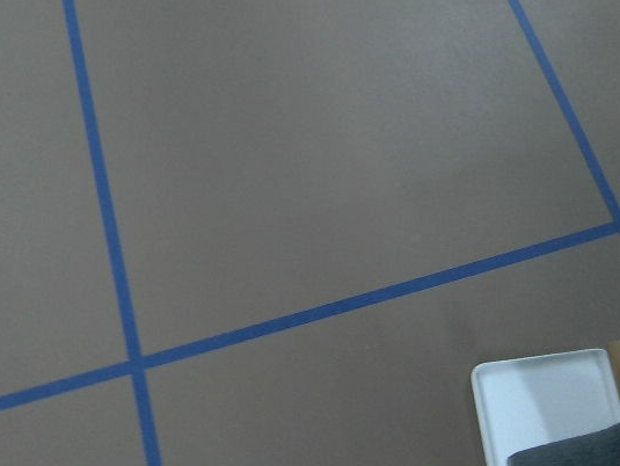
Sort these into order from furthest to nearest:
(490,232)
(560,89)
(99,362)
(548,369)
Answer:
1. (560,89)
2. (490,232)
3. (548,369)
4. (99,362)

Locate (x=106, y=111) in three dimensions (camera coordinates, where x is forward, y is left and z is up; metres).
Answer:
(0.434, 0.166, 0.099)

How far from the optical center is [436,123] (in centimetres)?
45.6

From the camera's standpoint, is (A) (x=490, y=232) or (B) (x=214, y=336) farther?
(A) (x=490, y=232)

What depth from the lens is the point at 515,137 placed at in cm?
45.9

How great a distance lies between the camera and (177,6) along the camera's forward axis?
468 millimetres

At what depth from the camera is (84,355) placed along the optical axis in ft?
1.25

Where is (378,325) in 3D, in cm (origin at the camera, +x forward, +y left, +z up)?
(40.5, -5.1, -6.9)

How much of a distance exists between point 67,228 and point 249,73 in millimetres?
194

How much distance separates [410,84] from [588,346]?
252 millimetres

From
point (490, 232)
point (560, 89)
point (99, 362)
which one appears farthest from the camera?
point (560, 89)

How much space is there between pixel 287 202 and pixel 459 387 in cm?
18.9

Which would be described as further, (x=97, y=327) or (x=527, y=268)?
(x=527, y=268)

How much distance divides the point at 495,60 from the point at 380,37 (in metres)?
0.10

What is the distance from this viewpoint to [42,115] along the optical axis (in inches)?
16.87

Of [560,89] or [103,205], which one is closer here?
[103,205]

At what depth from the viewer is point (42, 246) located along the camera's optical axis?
15.74 inches

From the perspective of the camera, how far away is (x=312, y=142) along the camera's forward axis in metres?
0.44

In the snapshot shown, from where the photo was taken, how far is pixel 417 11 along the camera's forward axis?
0.49m

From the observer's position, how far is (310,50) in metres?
0.47

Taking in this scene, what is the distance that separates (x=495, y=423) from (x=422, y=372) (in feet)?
0.20

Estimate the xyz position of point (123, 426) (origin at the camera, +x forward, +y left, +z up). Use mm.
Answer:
(371, 130, -135)

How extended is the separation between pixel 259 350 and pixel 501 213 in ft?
0.72
